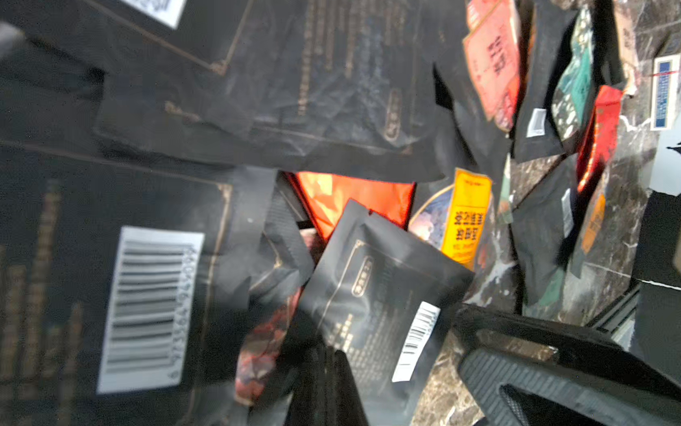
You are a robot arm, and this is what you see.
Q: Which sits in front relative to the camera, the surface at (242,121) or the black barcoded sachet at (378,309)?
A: The surface at (242,121) is the nearer one.
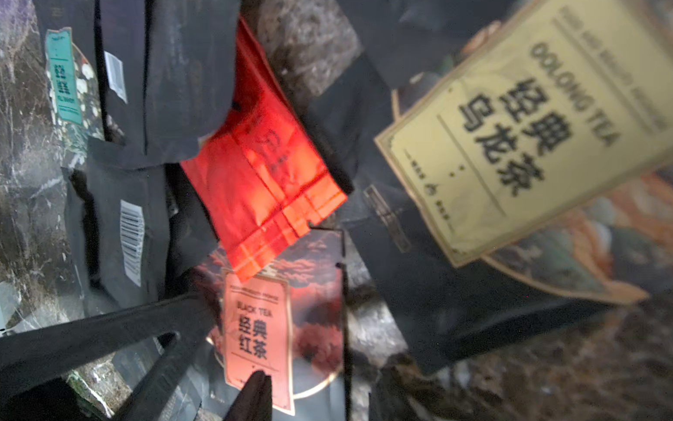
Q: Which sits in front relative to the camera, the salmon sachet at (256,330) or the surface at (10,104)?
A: The salmon sachet at (256,330) is the nearer one.
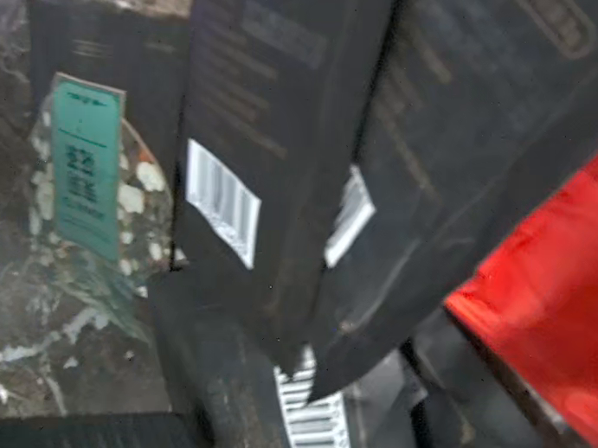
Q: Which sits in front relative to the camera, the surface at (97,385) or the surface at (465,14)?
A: The surface at (465,14) is the nearer one.
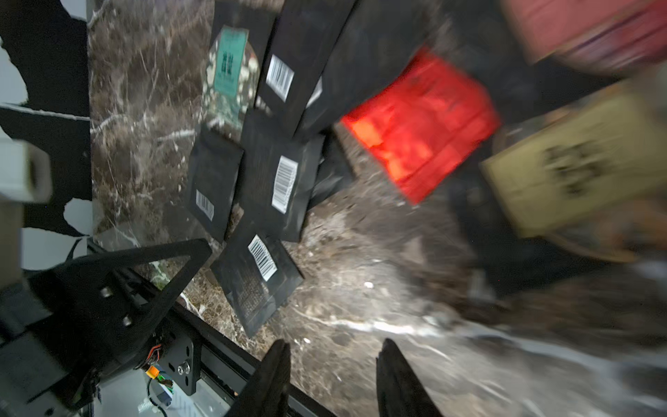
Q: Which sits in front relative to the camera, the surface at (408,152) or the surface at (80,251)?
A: The surface at (408,152) is the nearer one.
